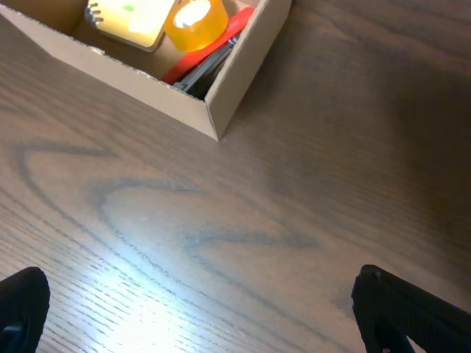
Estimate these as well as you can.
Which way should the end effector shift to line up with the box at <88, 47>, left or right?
The answer is left.
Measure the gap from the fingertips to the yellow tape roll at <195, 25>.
That's about 22.9 cm.
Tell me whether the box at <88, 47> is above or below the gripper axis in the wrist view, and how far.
Offset is 6.1 cm up.
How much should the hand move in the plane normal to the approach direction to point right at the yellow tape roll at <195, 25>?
It's 0.2 cm left and 7.5 cm up in the gripper's frame.
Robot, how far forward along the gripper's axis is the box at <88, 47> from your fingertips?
14.6 cm.
